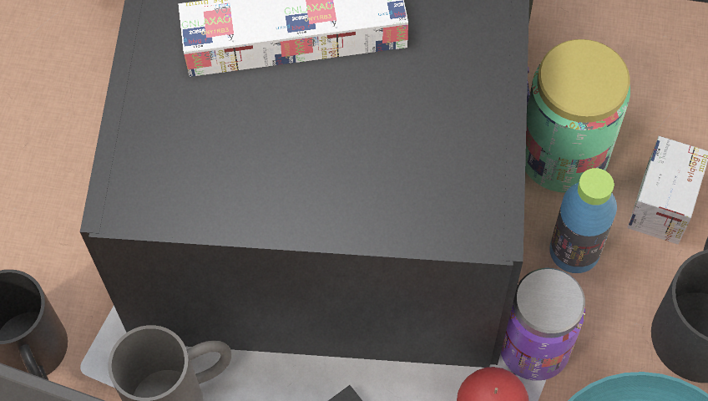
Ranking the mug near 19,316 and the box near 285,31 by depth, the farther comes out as the mug.
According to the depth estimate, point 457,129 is 1.1 metres from the camera.
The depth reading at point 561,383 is 1.2 metres.
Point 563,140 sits 1.2 metres from the camera.
